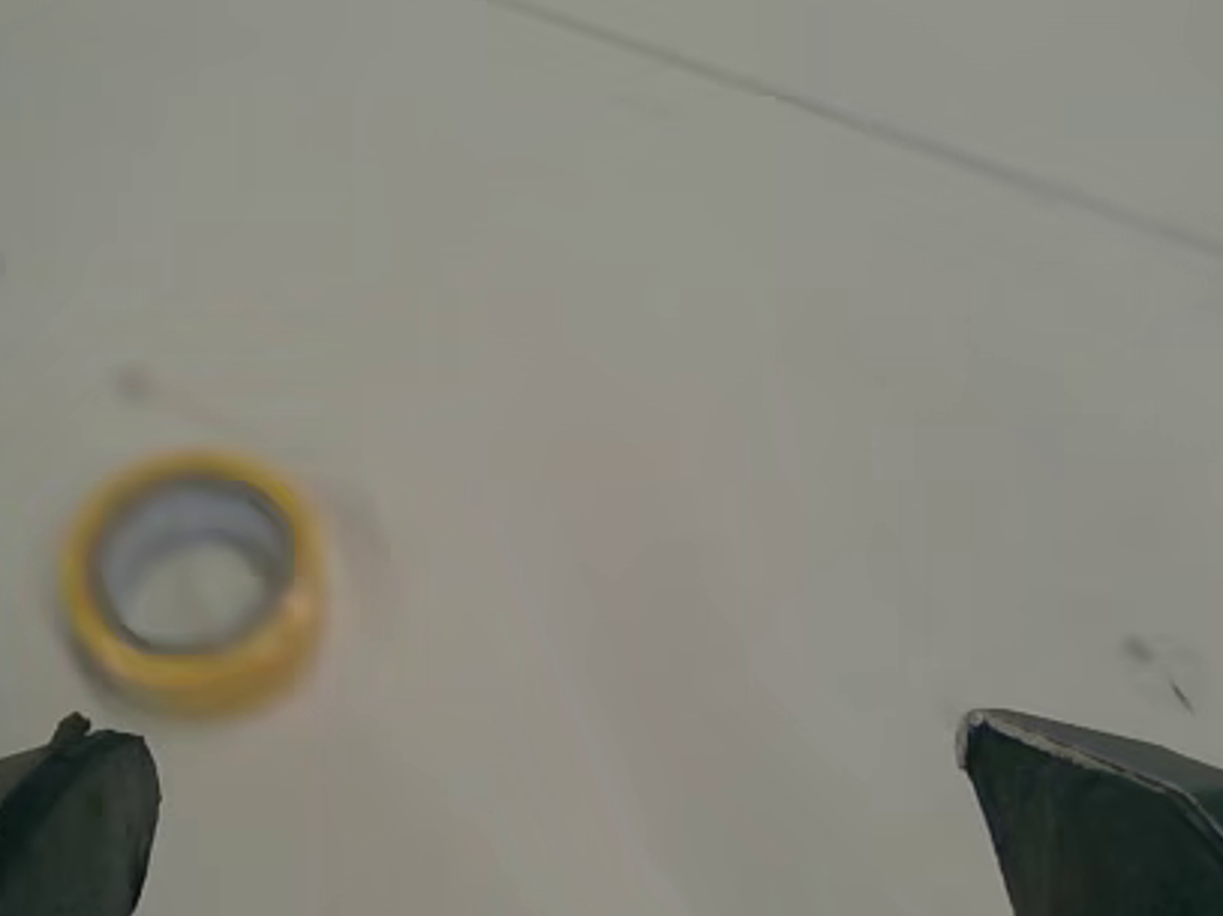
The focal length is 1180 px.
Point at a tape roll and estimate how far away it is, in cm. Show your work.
Position in the image: (202, 503)
Endpoints: (192, 451), (192, 713)
Size in pixels = 713 - 451 = 262 px
True size ≈ 4.6 cm
Distance from the camera = focal length × true size / size in pixels = 1180 × 4.6 / 262 = 20.7 cm
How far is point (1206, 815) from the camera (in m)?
0.069
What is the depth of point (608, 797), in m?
0.179
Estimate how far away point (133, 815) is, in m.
0.098
